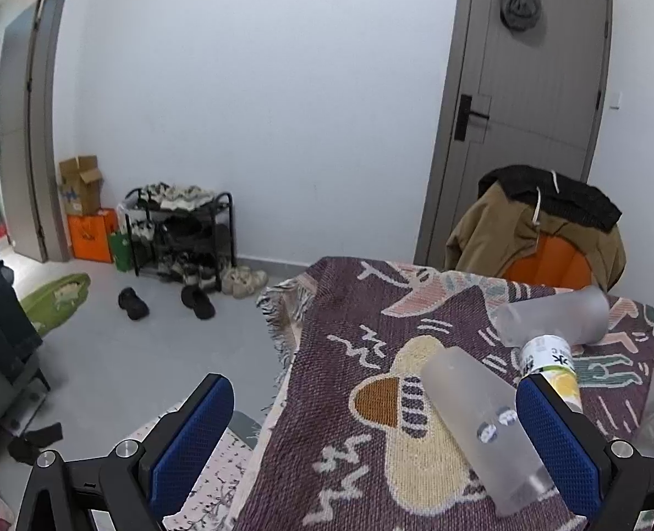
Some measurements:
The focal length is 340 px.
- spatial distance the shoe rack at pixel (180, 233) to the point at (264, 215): 0.47 m
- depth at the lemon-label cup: 0.25 m
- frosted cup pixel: (480, 429)
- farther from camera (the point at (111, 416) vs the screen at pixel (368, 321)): Not in this picture
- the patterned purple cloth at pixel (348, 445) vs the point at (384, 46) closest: The patterned purple cloth at pixel (348, 445)
